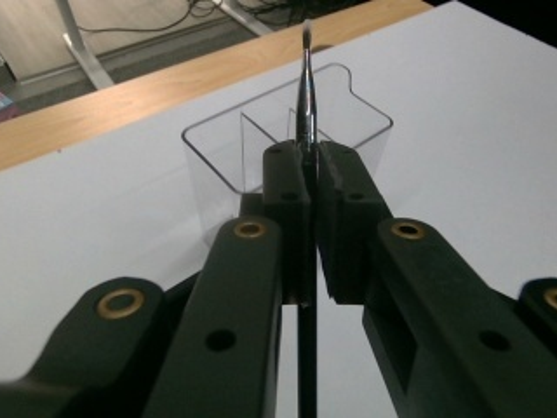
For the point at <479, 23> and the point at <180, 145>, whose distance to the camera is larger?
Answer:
The point at <479, 23>.
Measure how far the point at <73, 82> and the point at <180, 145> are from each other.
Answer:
140.9 centimetres.
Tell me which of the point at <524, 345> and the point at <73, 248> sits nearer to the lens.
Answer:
The point at <524, 345>.
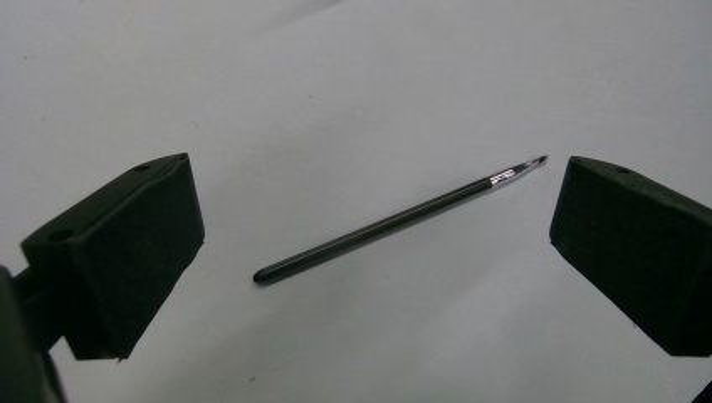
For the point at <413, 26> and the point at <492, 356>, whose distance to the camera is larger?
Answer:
The point at <413, 26>.
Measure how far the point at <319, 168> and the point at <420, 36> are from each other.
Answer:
11.3 centimetres.
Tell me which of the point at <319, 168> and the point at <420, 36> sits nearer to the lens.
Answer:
The point at <319, 168>.
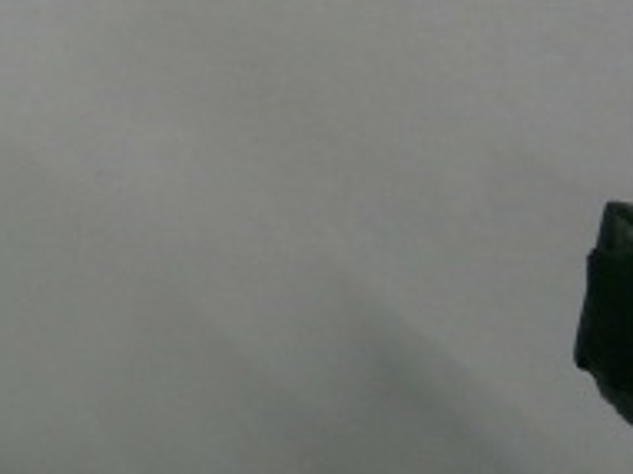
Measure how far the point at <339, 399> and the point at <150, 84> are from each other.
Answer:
7.6 centimetres.
